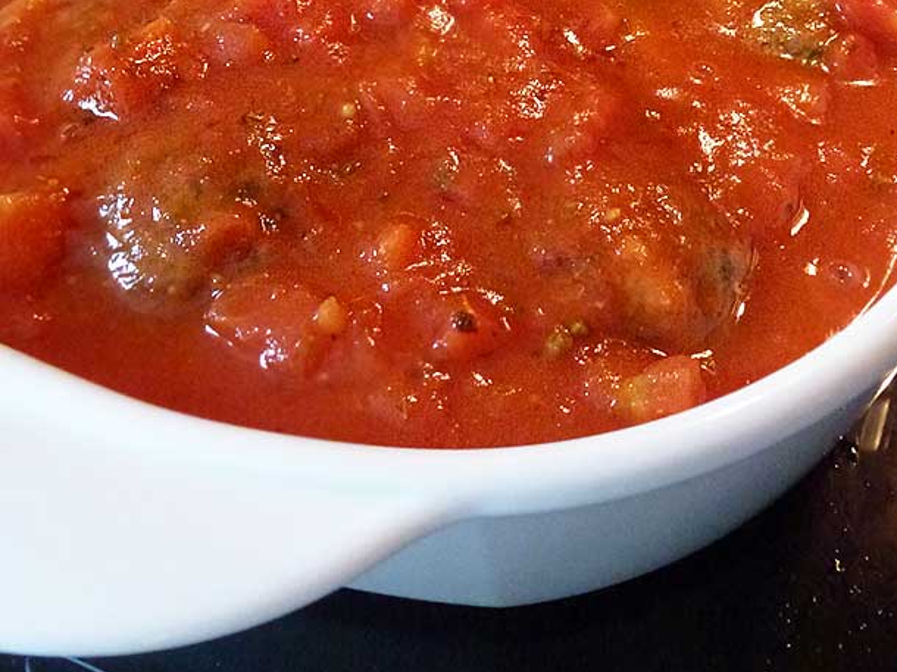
depth to the browned meatball located at [644, 263] - 0.366 meters
measured depth of the chunky diced tomato piece located at [131, 72] - 0.407 meters
the point at [0, 475] → the chunky diced tomato piece located at [131, 72] length - 0.121 meters
